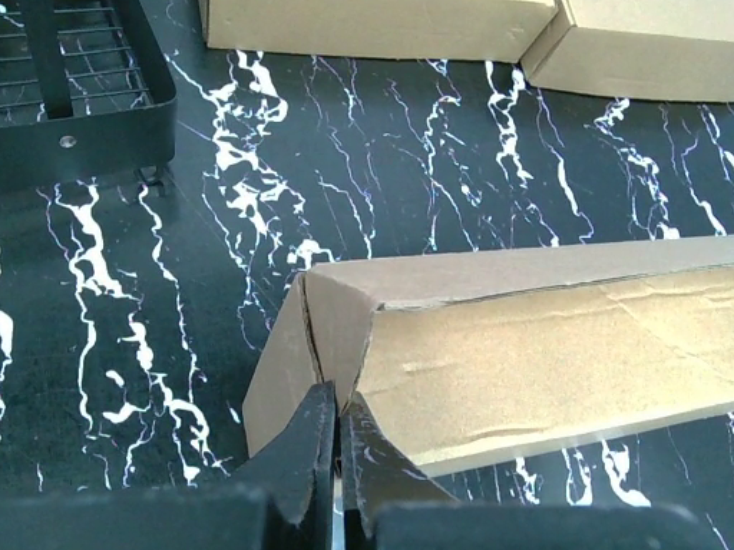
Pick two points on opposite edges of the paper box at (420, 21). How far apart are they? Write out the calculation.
Real size ~ 26.2 cm
Edge pixels: (202, 21), (548, 21)
Size in pixels = 548 - 202 = 346 px
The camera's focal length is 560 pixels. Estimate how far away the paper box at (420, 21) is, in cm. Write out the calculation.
Depth = focal length * real size / size in pixels = 560 * 26.2 / 346 = 42.4 cm
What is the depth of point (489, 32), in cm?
43.4
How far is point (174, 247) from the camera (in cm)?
34.4
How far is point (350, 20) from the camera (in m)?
0.395
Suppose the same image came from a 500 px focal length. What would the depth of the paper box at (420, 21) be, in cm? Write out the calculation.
Depth = focal length * real size / size in pixels = 500 * 26.2 / 346 = 37.9 cm
